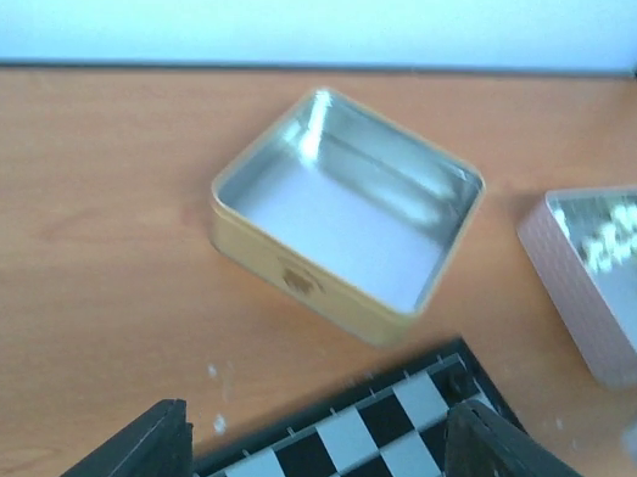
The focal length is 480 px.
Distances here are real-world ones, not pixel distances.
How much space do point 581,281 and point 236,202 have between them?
0.303 m

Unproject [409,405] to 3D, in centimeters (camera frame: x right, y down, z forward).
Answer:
(6.4, 11.8, 33.0)

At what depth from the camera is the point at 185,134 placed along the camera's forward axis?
46.5 cm

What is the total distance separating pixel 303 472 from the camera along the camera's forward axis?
11.40 inches

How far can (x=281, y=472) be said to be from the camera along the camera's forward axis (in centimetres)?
28.7

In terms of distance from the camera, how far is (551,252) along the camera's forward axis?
435 mm

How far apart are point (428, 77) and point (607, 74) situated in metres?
0.319

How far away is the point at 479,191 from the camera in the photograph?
425 millimetres

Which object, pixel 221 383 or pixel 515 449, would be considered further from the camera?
pixel 221 383

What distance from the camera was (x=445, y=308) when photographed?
0.406 m

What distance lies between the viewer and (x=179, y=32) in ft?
1.718

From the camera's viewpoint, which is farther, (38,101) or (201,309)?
(38,101)

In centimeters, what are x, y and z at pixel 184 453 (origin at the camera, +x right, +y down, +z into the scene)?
(-2.6, 4.1, 9.0)

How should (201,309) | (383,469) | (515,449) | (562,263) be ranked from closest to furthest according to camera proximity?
(515,449)
(383,469)
(201,309)
(562,263)

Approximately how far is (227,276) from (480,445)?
322 millimetres

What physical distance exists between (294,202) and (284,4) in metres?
0.241

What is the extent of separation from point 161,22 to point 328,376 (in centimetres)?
40.7

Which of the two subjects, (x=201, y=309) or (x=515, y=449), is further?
(x=201, y=309)

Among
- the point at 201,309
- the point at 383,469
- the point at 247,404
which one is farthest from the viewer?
the point at 201,309

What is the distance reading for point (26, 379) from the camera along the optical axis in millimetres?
304

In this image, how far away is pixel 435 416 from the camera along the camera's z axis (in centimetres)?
32.9

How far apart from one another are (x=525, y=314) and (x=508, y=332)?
0.029 metres

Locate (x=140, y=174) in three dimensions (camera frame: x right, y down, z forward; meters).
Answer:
(-0.158, -0.057, 0.424)
